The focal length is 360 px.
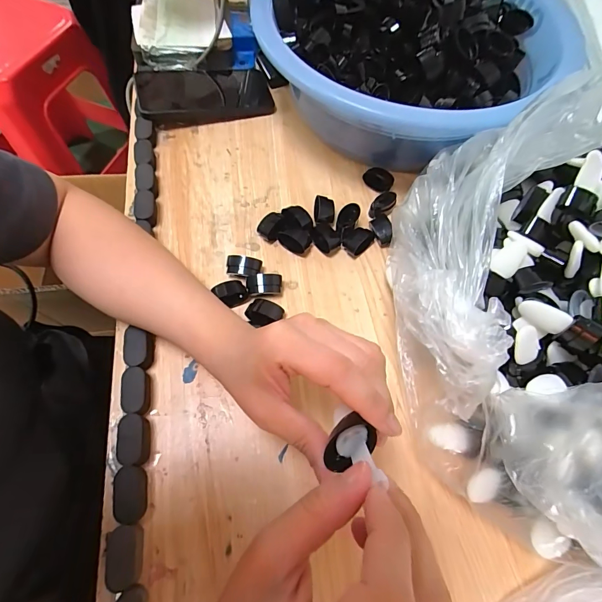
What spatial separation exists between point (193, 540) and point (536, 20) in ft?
2.17

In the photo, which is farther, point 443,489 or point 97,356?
point 97,356

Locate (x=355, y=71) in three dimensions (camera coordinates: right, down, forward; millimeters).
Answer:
(60, -252, 398)

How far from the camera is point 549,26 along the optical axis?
0.43 m

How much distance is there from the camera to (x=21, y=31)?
84.8 cm

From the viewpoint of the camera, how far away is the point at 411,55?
42.1 centimetres

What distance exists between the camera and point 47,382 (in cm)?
37.2

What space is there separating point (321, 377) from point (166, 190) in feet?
1.05

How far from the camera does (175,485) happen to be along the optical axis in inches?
10.92

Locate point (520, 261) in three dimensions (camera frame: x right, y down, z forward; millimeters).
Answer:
(189, -34, 312)

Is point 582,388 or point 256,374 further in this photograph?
point 582,388

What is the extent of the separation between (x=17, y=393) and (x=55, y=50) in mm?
897

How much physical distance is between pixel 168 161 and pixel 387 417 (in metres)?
0.38

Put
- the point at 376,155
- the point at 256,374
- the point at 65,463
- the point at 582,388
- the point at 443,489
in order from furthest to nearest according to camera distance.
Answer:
the point at 376,155 → the point at 65,463 → the point at 443,489 → the point at 582,388 → the point at 256,374

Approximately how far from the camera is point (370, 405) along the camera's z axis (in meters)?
0.18

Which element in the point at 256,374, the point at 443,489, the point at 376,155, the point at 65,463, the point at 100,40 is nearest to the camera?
the point at 256,374

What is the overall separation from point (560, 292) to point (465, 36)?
0.31 metres

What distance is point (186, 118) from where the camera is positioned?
1.458 feet

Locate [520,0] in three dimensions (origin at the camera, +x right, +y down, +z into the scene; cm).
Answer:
(27.6, -37.9, 45.7)

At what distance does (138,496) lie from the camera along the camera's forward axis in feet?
0.86

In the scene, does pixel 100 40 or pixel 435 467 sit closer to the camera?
pixel 435 467

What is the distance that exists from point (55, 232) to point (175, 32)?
349 mm

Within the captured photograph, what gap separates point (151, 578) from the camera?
0.824 feet
